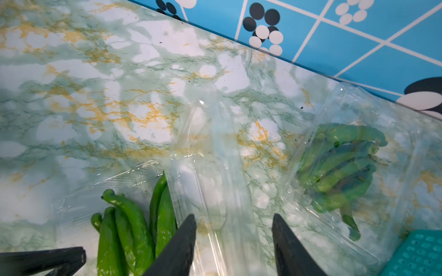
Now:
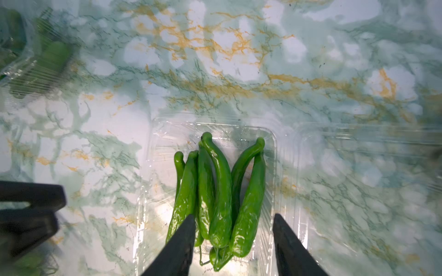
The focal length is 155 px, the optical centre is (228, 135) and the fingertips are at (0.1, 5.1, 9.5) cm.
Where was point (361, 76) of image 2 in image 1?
[244, 128]
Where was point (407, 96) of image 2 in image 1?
[275, 137]
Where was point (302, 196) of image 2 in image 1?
[216, 230]
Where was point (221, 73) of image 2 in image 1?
[138, 139]
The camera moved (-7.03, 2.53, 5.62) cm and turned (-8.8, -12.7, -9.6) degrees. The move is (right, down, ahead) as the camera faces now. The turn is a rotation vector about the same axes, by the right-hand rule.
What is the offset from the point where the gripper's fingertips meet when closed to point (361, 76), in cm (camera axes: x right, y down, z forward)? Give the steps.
Match in image 1: (244, 128)
Lens distortion: small
Without the rotation = (244, 128) rotated by (8.8, 12.7, 9.6) degrees = (284, 109)
Disparity in x = 284 - 361 = -77 px
Pixels from centre = 284 - 228 = 56 px
Depth = (focal length * move right - pixels from centre * move ahead) / disparity = (155 * (-7.03) - 56 * 5.62) / (-77) = (-1089.65 - 314.72) / (-77) = -1404.37 / (-77) = 18.2 cm
Right of the camera ≈ 15.6 cm
Down from the camera ≈ -6.4 cm
From the fingertips = (right, down, depth) - fingertips = (15.6, -6.4, 18.2) - (0.1, 5.1, 9.5) = (15.5, -11.5, 8.7) cm
Between the fingers? no
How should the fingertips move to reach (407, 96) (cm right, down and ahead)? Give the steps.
Match in image 1: (275, 137)
Lens distortion: small
Without the rotation = (275, 137) rotated by (8.8, 12.7, 9.6) degrees = (317, 124)
Disparity in x = 317 - 407 = -90 px
Pixels from centre = 317 - 228 = 89 px
Depth = (focal length * move right - pixels from centre * move ahead) / disparity = (155 * (-7.03) - 89 * 5.62) / (-90) = (-1089.65 - 500.18) / (-90) = -1589.83 / (-90) = 17.7 cm
Right of the camera ≈ 20.6 cm
Down from the camera ≈ -4.2 cm
From the fingertips = (right, down, depth) - fingertips = (20.6, -4.2, 17.7) - (0.1, 5.1, 9.5) = (20.5, -9.3, 8.2) cm
Between the fingers? no
